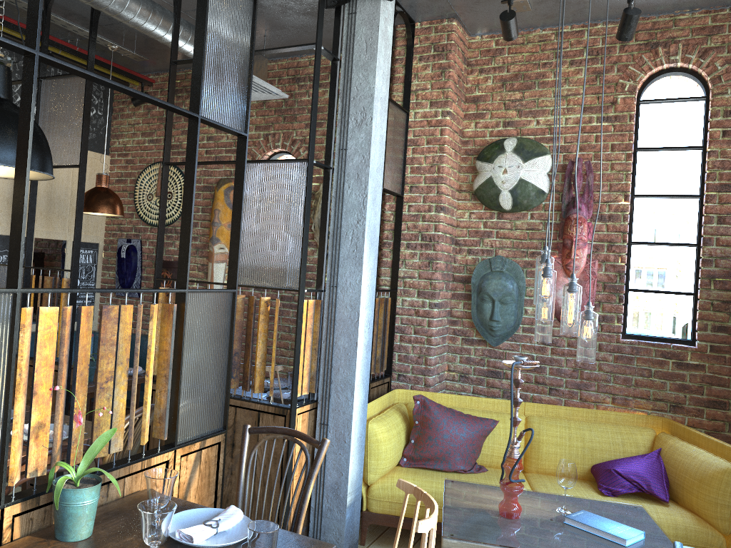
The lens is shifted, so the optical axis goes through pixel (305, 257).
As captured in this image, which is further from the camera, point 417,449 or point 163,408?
point 417,449

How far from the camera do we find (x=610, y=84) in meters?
4.17

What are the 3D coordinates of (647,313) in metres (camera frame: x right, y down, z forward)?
(2.23, 0.36, 4.10)

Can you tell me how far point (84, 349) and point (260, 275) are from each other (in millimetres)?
1411

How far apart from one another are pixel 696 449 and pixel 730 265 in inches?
45.1

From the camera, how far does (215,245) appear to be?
18.0 ft

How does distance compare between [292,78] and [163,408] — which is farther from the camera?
[292,78]

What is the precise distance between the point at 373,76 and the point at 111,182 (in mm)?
3741

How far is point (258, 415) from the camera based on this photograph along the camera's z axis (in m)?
3.25

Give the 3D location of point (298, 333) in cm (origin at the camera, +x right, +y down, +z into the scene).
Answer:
(-4, 38, 316)

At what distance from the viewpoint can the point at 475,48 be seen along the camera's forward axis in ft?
15.1

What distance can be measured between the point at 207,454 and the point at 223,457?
0.11 metres

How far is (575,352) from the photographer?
165 inches

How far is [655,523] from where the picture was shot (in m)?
2.80

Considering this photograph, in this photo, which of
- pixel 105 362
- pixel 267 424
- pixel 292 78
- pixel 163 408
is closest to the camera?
pixel 105 362

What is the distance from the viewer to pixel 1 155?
2481 mm

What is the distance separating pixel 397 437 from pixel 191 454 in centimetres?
164

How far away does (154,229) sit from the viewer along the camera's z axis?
596cm

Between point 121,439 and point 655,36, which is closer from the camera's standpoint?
point 121,439

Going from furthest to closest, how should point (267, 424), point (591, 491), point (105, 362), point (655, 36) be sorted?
point (655, 36) → point (591, 491) → point (267, 424) → point (105, 362)

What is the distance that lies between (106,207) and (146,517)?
3.61 m

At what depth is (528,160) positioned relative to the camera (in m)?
4.25

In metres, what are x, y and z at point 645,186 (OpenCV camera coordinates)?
(2.24, -0.47, 4.14)
